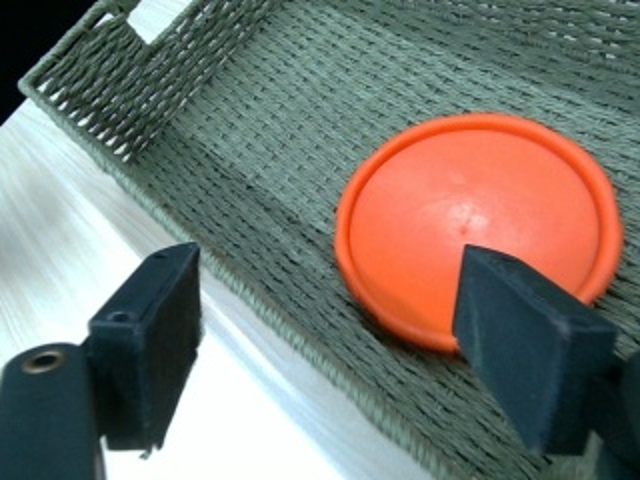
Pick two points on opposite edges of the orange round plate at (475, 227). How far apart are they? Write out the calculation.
Physical size ≈ 14.7 cm
Opposite edges: (343, 272), (606, 177)
Size in pixels = √((606 - 343)² + (272 - 177)²) = 280 px
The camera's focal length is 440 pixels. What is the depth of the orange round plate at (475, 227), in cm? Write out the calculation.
Distance = focal length · physical size / size in pixels = 440 · 14.7 / 280 = 23.1 cm
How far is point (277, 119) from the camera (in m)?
0.356
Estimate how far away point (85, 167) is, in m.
0.433
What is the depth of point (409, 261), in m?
0.246
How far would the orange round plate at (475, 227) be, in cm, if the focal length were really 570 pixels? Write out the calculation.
Distance = focal length · physical size / size in pixels = 570 · 14.7 / 280 = 29.9 cm
